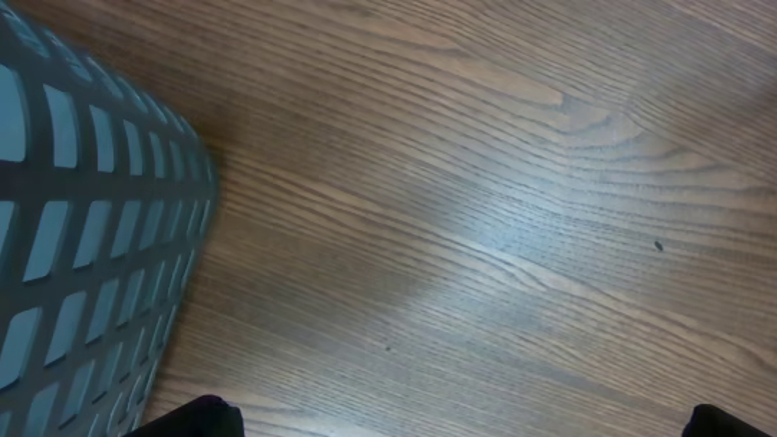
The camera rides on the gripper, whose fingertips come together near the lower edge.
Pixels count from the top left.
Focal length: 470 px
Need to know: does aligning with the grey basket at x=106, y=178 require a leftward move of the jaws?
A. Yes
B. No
A
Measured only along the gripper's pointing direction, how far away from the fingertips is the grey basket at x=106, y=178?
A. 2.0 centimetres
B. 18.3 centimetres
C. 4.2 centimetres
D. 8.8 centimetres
D
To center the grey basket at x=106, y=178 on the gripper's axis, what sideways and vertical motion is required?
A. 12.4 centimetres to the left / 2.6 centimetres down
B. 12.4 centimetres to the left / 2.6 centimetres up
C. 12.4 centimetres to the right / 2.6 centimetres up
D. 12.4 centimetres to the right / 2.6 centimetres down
B
